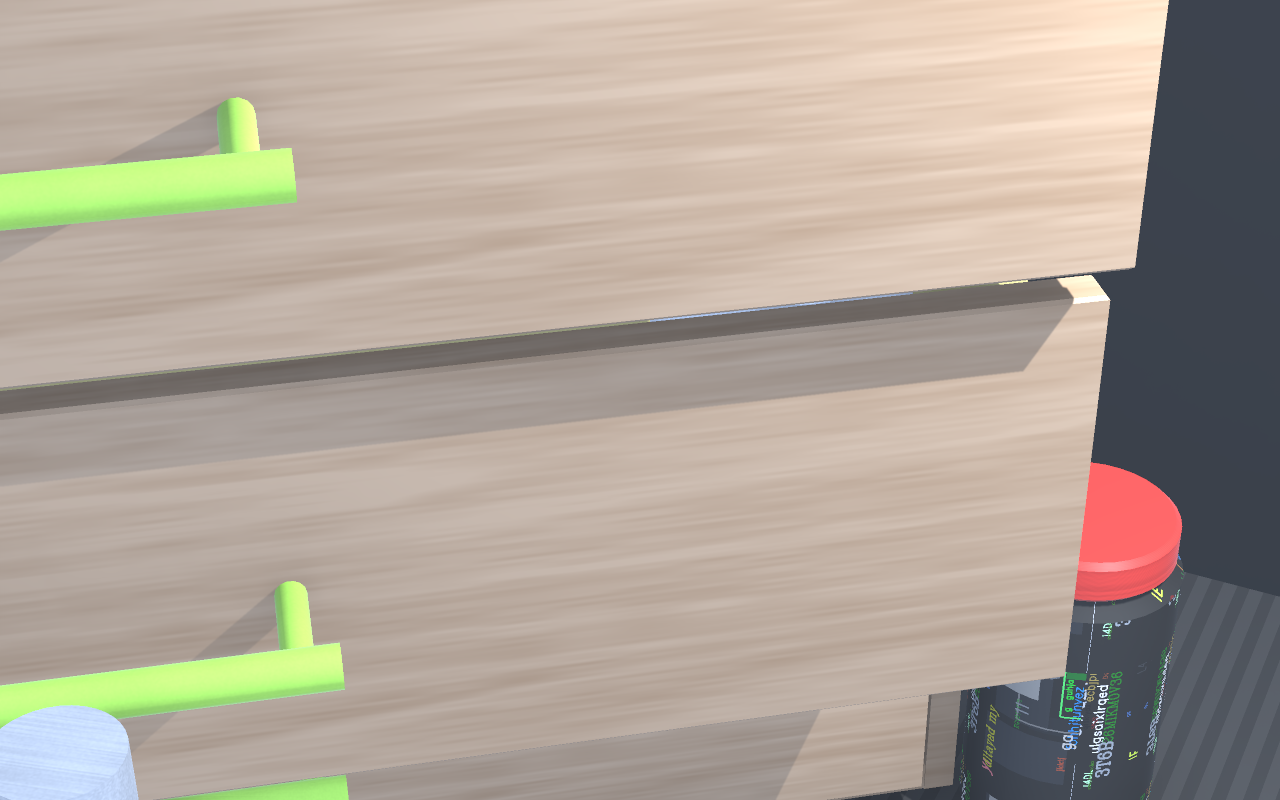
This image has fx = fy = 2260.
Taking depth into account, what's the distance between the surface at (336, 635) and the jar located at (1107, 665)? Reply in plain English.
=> Looks like 26.8 centimeters.
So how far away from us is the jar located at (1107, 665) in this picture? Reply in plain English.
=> Somewhere near 70.9 centimeters.
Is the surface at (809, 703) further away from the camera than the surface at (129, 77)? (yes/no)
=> Yes.
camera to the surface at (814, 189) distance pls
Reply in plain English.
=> Approximately 50.5 centimeters.
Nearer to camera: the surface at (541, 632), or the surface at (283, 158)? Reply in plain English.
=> The surface at (283, 158), by the look of it.
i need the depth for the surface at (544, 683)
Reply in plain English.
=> Estimated at 58.0 centimeters.
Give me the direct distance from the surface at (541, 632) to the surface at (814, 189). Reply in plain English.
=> Roughly 14.0 centimeters in a straight line.
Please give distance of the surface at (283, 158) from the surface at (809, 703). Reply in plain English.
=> Just about 23.5 centimeters.
